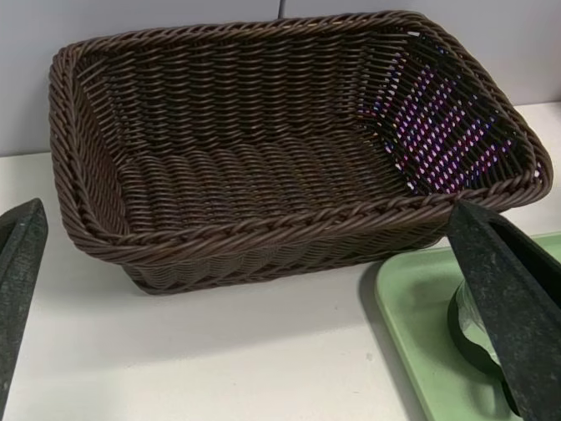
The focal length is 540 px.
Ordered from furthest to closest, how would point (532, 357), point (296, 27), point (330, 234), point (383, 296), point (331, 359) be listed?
point (296, 27) > point (383, 296) > point (331, 359) > point (330, 234) > point (532, 357)

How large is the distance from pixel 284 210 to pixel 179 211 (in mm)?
81

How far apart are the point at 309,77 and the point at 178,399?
0.271 meters

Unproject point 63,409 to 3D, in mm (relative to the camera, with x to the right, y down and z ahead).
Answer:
(-131, 120, 305)

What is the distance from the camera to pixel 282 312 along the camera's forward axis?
14.62 inches

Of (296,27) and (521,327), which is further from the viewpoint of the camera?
(296,27)

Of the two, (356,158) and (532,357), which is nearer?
(532,357)

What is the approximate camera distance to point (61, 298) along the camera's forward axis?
1.156 ft

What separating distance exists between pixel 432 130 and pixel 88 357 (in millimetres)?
305

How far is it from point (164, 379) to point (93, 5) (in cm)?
25.9

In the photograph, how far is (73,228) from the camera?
0.272 meters

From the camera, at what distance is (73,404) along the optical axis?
307mm

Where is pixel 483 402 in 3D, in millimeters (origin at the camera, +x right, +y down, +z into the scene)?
(123, 118, 347)

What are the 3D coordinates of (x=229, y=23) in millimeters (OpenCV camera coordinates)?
(-39, -140, 407)

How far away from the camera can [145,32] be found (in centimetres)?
38.7

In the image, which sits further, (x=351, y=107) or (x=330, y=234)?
(x=351, y=107)

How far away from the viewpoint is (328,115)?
48.2 centimetres

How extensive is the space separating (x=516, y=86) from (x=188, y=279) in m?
0.379

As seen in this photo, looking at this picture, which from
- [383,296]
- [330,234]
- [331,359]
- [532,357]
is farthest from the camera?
[383,296]

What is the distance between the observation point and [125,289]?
1.197ft

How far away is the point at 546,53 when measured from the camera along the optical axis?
1.728 ft

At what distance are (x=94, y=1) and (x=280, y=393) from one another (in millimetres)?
291

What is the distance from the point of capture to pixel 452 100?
422 millimetres
